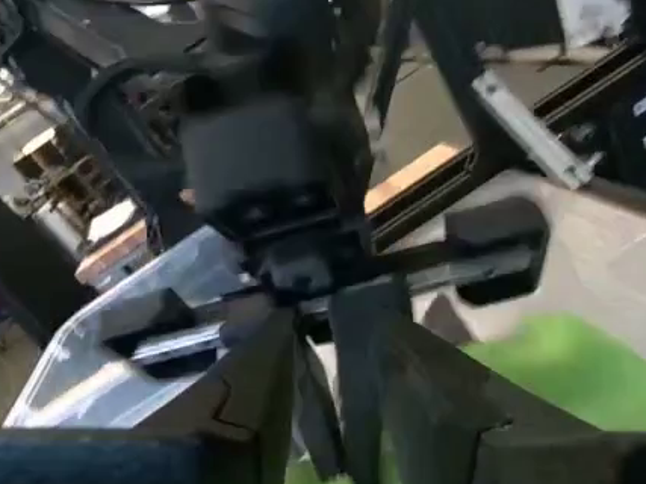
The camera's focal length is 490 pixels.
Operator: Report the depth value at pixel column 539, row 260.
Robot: Around 0.197 metres.
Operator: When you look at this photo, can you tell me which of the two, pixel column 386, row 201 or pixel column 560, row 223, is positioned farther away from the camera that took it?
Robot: Pixel column 386, row 201.
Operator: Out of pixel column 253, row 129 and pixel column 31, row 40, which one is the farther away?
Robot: Pixel column 31, row 40.
